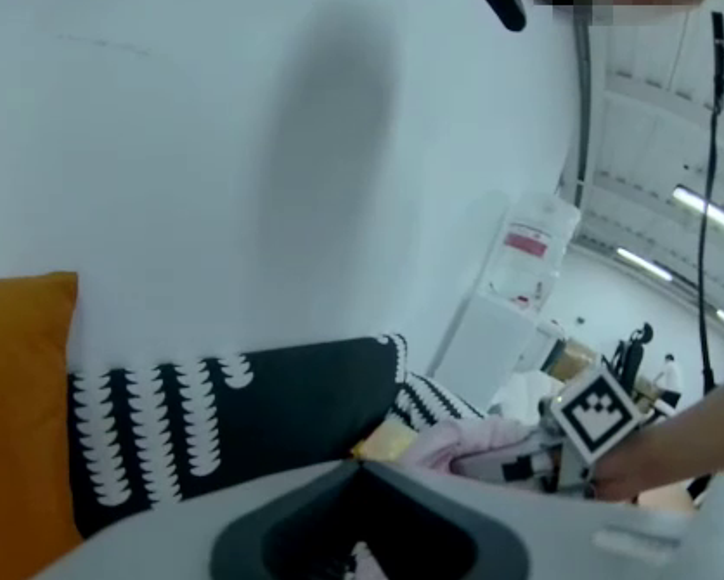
How far from the camera would you say the surface at (191, 265) is?
Answer:
308mm
Which is farther away in this picture, the cloth located at (461, 447) or the surface at (378, 284)?
Answer:
The surface at (378, 284)
What is the distance between the camera and the surface at (354, 137)?
Answer:
427mm
Is the surface at (272, 470) in front of the surface at (335, 373), as seen from the camera?
Answer:
Yes
